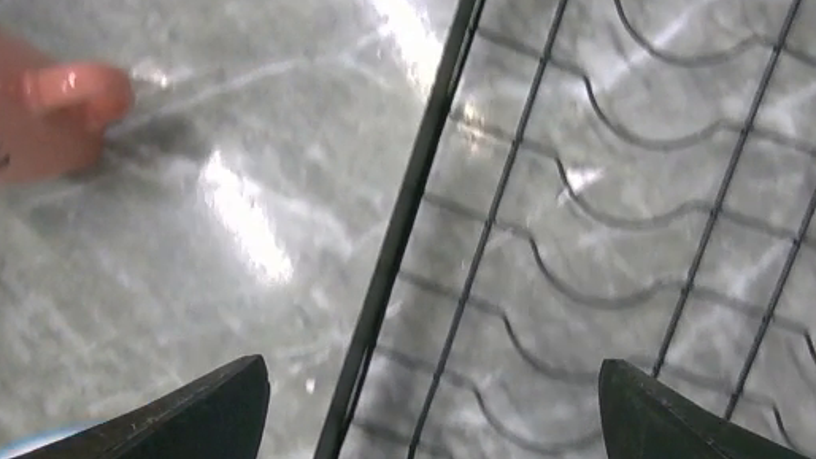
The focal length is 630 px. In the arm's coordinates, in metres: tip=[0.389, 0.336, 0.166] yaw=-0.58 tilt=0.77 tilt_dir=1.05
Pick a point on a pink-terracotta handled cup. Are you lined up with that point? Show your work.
Pink-terracotta handled cup: at (18, 115)
Going straight down, the gripper lands at: (461, 298)
Error right in the picture ~ -0.156 m
Error up in the picture ~ 0.074 m
Picture right, in the arm's axes = (cos(yaw), sin(yaw)) = (cos(-0.58), sin(-0.58)) = (0.836, -0.548)
Picture up, in the arm's axes = (-sin(yaw), cos(yaw)) = (0.548, 0.836)
Move = error right * picture right + error up * picture up = -0.156 * (0.836, -0.548) + 0.074 * (0.548, 0.836) = (-0.090, 0.147) m
Goal = tip + move = (0.389, 0.336) + (-0.090, 0.147) = (0.299, 0.483) m
Length of the move = sqrt((-0.090)**2 + 0.147**2) = 0.172 m
Lined up (within 0.02 m)? 0.172 >= 0.02, so no
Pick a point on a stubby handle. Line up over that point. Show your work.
Stubby handle: at (96, 86)
Going straight down, the gripper lands at: (461, 298)
Error right in the picture ~ -0.131 m
Error up in the picture ~ 0.085 m
Picture right, in the arm's axes = (cos(yaw), sin(yaw)) = (cos(-0.58), sin(-0.58)) = (0.836, -0.548)
Picture up, in the arm's axes = (-sin(yaw), cos(yaw)) = (0.548, 0.836)
Move = error right * picture right + error up * picture up = -0.131 * (0.836, -0.548) + 0.085 * (0.548, 0.836) = (-0.063, 0.143) m
Goal = tip + move = (0.389, 0.336) + (-0.063, 0.143) = (0.326, 0.479) m
Length of the move = sqrt((-0.063)**2 + 0.143**2) = 0.156 m
Lined up before moving (within 0.02 m)? 0.156 >= 0.02, so no
